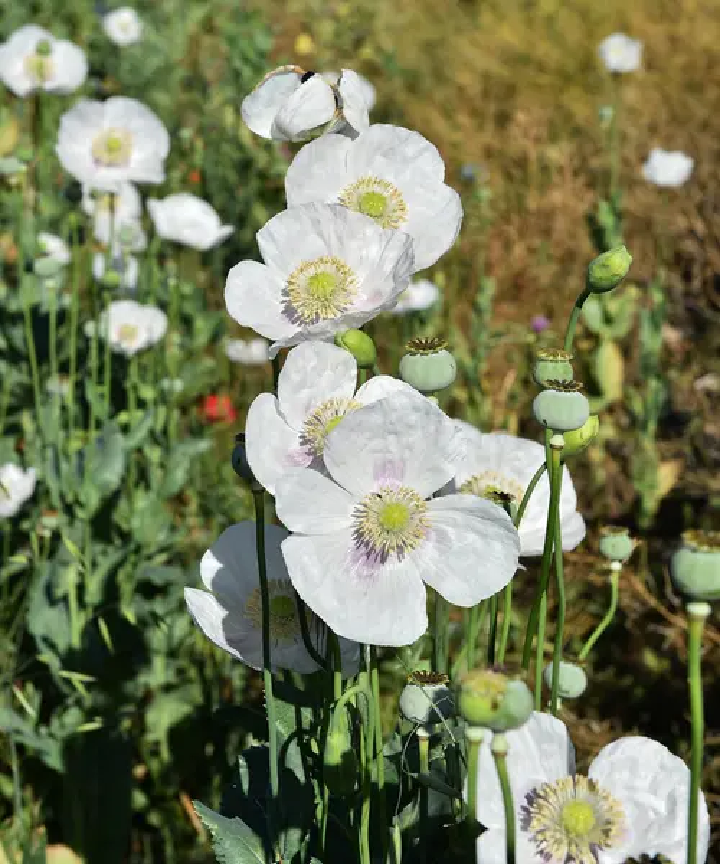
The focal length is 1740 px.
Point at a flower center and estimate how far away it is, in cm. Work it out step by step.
Location: (390, 523)
Edge pixels: (356, 543), (425, 503)
Size in the image = √((425 − 356)² + (543 − 503)²) = 80 px
True size ≈ 3.3 cm
Depth = focal length × true size ÷ size in the image = 1740 × 3.3 ÷ 80 = 71.8 cm
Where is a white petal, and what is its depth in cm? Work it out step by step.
Location: (356, 591)
Edge pixels: (282, 546), (424, 631)
Size in the image = √((424 − 282)² + (631 − 546)²) = 165 px
True size ≈ 6.7 cm
Depth = focal length × true size ÷ size in the image = 1740 × 6.7 ÷ 165 = 70.7 cm
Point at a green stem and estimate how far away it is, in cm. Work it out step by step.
Location: (605, 619)
Edge pixels: (582, 660), (619, 570)
Size in the image = √((619 − 582)² + (660 − 570)²) = 97 px
True size ≈ 4.5 cm
Depth = focal length × true size ÷ size in the image = 1740 × 4.5 ÷ 97 = 80.7 cm
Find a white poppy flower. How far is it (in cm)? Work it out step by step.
Location: (390, 526)
Edge pixels: (373, 402), (408, 644)
Size in the image = √((408 − 373)² + (644 − 402)²) = 245 px
True size ≈ 9.9 cm
Depth = focal length × true size ÷ size in the image = 1740 × 9.9 ÷ 245 = 70.3 cm
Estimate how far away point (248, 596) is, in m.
0.796
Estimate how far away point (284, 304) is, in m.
0.786
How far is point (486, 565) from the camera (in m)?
0.701
